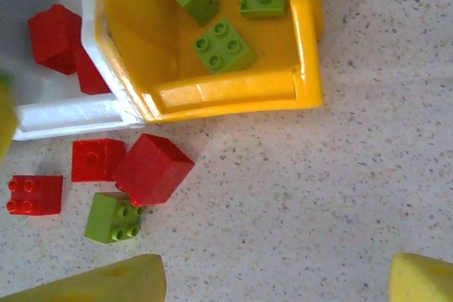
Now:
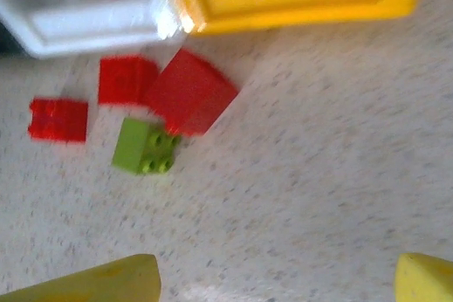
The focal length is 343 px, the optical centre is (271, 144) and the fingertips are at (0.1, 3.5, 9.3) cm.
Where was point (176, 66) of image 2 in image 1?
[139, 148]
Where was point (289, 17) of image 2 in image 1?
[228, 109]
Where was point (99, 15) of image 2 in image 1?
[71, 108]
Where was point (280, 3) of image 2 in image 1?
[219, 100]
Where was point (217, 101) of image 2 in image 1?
[175, 174]
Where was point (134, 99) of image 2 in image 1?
[104, 175]
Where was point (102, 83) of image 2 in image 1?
[75, 162]
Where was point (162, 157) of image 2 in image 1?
[129, 226]
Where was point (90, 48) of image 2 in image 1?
[64, 133]
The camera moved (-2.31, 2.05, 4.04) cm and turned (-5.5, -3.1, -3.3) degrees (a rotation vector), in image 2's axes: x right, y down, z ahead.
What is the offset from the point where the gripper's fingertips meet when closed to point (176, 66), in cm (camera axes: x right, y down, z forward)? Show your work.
Match in image 1: (139, 148)
Lens distortion: small
Without the rotation = (139, 148) rotated by (5.5, 3.1, 3.3) degrees = (160, 108)
Disparity in y = 108 − 66 = 42 px
Pixels from centre = 108 − 144 = -36 px
Depth = (focal length × move down − pixels from centre × move ahead) / disparity = (343 × 2.05 − (-36) × 4.04) / 42 = (703.15 − (-145.44)) / 42 = 848.59 / 42 = 20.2 cm
Right of the camera = (x − centre x) × depth / focal length = (176 − 271) × 20.2 / 343 = -5.6 cm
Down from the camera = (y − centre y) × depth / focal length = (66 − 144) × 20.2 / 343 = -4.6 cm
Offset = (right, down, depth) − fingertips = (-5.6, -4.6, 20.2) − (0.1, 3.5, 9.3) = (-5.7, -8.1, 10.9) cm
Between the fingers? no
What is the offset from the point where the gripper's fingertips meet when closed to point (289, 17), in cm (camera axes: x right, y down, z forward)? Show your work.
Match in image 1: (228, 109)
Lens distortion: small
Without the rotation = (228, 109) rotated by (5.5, 3.1, 3.3) degrees = (249, 74)
Disparity in y = 74 − 17 = 57 px
Pixels from centre = 74 − 144 = -70 px
Depth = (focal length × move down − pixels from centre × move ahead) / disparity = (343 × 2.05 − (-70) × 4.04) / 57 = (703.15 − (-282.8)) / 57 = 985.95 / 57 = 17.3 cm
Right of the camera = (x − centre x) × depth / focal length = (289 − 271) × 17.3 / 343 = 0.9 cm
Down from the camera = (y − centre y) × depth / focal length = (17 − 144) × 17.3 / 343 = -6.4 cm
Offset = (right, down, depth) − fingertips = (0.9, -6.4, 17.3) − (0.1, 3.5, 9.3) = (0.8, -9.9, 8.0) cm
Between the fingers? no
